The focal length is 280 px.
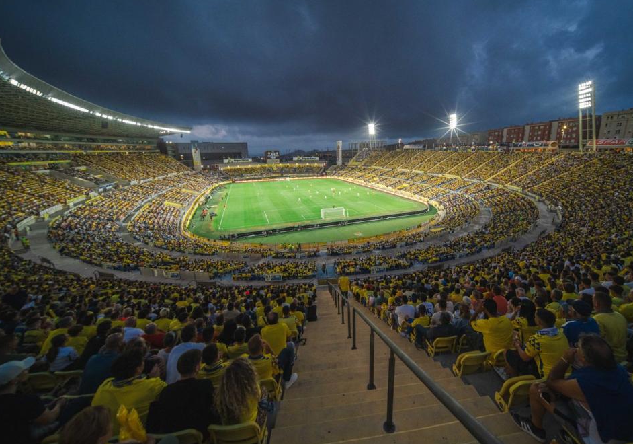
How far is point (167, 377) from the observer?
14.3 ft

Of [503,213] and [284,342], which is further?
[503,213]

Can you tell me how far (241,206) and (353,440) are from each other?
1978 inches

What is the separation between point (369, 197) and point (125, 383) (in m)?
53.8

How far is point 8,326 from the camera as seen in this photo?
7772 mm

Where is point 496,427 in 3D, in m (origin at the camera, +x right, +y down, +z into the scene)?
(2.24, 2.53, 3.44)

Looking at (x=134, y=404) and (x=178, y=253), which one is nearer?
(x=134, y=404)

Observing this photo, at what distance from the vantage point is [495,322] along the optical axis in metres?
4.69

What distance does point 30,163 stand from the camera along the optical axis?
4469 centimetres

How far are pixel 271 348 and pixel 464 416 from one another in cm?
476

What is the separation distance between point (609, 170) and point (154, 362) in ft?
157

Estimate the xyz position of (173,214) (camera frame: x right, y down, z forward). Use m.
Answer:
(-20.51, -1.22, 41.95)

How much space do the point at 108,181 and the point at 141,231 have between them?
2457 cm

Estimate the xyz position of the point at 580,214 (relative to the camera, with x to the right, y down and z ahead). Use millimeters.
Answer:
(24953, -752, 24999)

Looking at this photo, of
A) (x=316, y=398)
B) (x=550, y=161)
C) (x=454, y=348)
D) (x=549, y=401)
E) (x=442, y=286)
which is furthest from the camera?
(x=550, y=161)

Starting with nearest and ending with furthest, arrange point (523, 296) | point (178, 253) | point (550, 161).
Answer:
point (523, 296) < point (178, 253) < point (550, 161)

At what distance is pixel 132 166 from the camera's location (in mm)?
62921

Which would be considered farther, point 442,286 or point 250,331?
point 442,286

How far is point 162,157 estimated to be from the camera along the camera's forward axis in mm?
80159

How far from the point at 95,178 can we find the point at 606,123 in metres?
123

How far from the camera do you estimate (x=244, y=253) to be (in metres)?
27.0

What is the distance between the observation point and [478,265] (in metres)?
16.8

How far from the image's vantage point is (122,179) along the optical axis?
53.6 m
